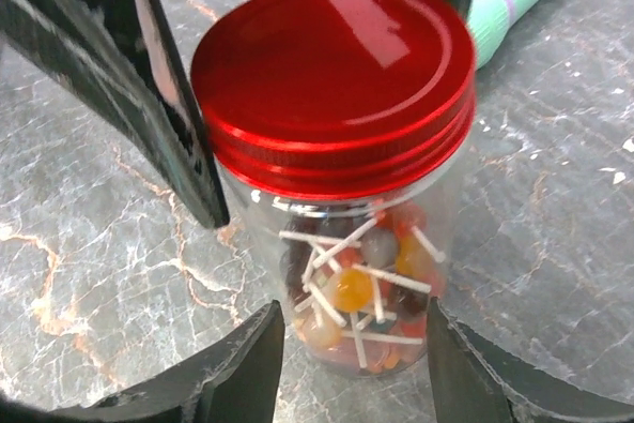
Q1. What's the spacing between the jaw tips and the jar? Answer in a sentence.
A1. Measured from the fingertips, the jar is 0.08 metres away.

